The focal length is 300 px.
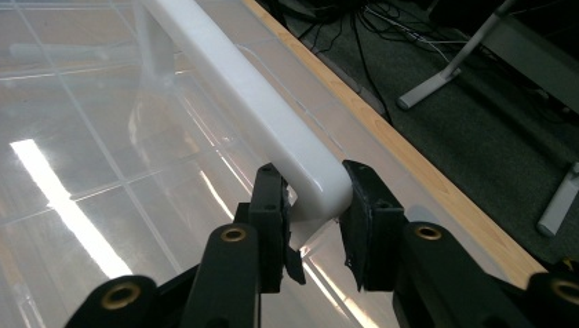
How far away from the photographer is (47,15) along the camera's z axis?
0.40m

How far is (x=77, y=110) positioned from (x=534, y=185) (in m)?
1.67

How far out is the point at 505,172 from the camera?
1330 millimetres

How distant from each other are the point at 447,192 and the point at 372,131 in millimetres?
127

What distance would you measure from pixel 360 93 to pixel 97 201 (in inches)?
49.86

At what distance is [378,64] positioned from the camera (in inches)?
59.55

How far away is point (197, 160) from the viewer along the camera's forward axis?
34.4 cm

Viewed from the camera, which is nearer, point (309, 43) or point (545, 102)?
point (309, 43)

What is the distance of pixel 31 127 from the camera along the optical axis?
325 mm

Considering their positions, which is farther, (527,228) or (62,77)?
(527,228)

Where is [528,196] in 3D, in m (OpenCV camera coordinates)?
(1.035, 0.140, 1.290)

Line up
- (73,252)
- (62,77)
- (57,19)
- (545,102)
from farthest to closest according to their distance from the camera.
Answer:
(545,102) → (57,19) → (62,77) → (73,252)

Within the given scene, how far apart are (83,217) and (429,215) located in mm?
387

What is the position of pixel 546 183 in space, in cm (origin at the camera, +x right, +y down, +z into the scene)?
(115.9, 9.0, 134.4)

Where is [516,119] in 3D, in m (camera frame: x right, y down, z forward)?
(1.160, -0.230, 1.524)

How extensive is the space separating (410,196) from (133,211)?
12.73 inches

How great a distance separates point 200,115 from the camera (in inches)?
14.76

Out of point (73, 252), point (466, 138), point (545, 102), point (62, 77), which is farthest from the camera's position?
point (545, 102)

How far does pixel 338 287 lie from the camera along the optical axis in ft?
1.01

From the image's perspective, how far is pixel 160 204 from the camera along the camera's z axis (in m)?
0.31

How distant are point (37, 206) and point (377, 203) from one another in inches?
13.40

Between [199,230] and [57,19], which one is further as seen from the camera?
[57,19]

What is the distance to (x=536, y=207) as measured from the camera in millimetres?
1271
